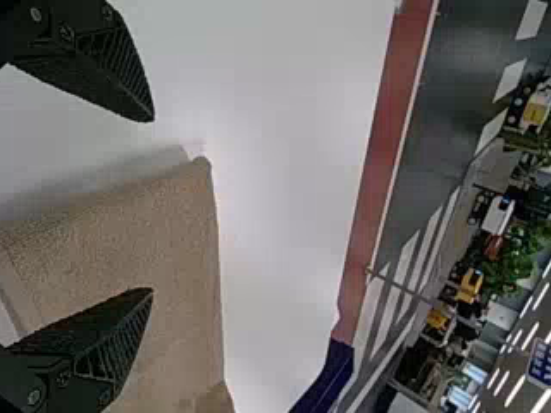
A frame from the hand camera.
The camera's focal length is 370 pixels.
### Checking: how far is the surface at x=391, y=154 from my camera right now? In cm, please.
Somewhere near 303 cm.

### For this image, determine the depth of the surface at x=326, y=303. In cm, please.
It's about 77 cm away.

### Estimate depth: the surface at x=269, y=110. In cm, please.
Close to 40 cm.

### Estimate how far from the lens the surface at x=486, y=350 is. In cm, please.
897 cm.

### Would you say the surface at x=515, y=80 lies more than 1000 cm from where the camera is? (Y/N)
N

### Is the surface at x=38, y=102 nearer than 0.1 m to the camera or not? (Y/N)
N

